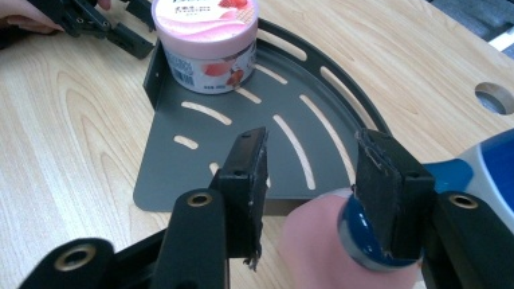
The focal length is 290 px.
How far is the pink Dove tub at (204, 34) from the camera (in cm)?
25.7
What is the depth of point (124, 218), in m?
0.235
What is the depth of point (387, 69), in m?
0.354
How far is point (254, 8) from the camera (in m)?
0.274
